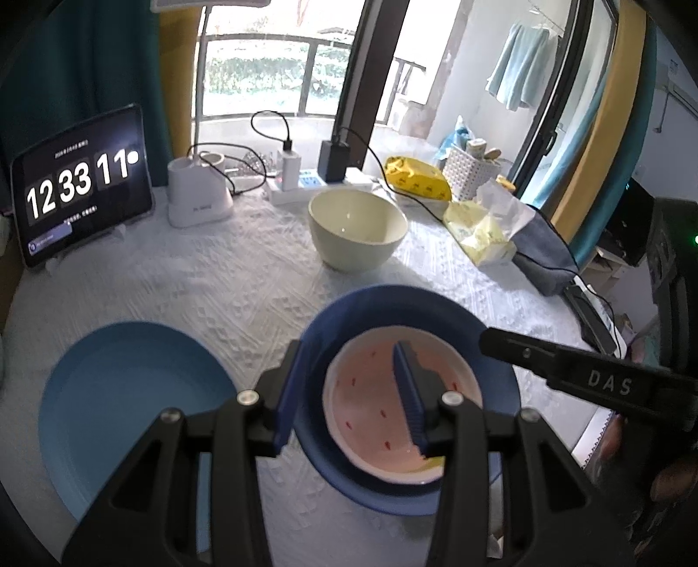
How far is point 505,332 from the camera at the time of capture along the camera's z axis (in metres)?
0.14

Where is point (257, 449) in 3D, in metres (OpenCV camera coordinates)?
(-0.027, 0.050, 0.066)

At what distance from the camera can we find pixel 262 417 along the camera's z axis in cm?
7.4

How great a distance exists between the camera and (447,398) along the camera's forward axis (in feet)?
0.25

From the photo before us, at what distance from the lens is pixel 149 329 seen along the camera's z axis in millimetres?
183

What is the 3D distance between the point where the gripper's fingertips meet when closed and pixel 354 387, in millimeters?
94

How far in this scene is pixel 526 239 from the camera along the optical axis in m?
0.45

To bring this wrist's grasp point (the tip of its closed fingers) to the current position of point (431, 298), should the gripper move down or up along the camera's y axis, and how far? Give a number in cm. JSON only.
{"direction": "up", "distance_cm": 2.1}

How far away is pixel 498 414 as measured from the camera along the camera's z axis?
0.236ft

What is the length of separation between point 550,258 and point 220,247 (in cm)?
58.5

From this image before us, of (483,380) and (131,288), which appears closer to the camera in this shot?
(483,380)

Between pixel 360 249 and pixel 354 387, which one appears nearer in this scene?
pixel 354 387

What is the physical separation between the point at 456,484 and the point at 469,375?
0.528 ft

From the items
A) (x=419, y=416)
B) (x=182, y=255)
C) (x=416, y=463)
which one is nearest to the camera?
(x=419, y=416)

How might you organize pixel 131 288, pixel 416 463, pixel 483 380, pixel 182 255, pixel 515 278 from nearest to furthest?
pixel 416 463, pixel 483 380, pixel 131 288, pixel 182 255, pixel 515 278

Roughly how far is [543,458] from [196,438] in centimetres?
10.4

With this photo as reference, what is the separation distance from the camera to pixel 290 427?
3.15 inches

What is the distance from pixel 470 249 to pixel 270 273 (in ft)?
1.00

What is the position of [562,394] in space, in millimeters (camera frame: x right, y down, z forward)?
(292, 154, 250)

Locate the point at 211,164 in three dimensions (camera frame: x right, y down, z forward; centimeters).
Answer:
(-19.0, -16.5, 31.6)

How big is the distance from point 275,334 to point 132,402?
6.12 inches

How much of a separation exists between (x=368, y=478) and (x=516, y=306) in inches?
13.35

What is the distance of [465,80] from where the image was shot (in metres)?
1.44

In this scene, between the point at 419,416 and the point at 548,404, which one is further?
the point at 548,404

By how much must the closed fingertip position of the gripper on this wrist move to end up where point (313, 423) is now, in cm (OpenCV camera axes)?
(-2.0, 5.2, 1.6)

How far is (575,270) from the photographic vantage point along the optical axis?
0.41 m

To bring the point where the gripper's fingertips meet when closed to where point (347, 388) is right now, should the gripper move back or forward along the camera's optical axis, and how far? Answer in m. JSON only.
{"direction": "forward", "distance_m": 0.074}
